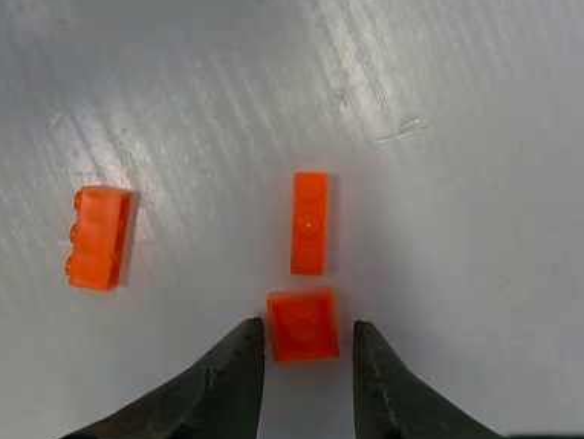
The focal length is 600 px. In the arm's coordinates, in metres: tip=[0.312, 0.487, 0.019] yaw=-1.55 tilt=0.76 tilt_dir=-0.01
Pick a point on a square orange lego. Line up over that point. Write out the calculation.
Square orange lego: at (301, 323)
Where the gripper would land: (305, 334)
Offset right in the image ≈ -0.001 m
Offset up in the image ≈ 0.004 m
Image right, in the arm's axes = (cos(yaw), sin(yaw)) = (cos(-1.55), sin(-1.55)) = (0.021, -1.000)
Image up, in the arm's axes = (-sin(yaw), cos(yaw)) = (1.000, 0.021)
Move = offset right * image right + offset up * image up = -0.001 * (0.021, -1.000) + 0.004 * (1.000, 0.021) = (0.004, 0.001) m
Goal = tip + move = (0.312, 0.487) + (0.004, 0.001) = (0.316, 0.488) m
Distance to move = sqrt(0.004^2 + 0.001^2) = 0.004 m
Lined up before moving (within 0.02 m)? 0.004 < 0.02, so yes
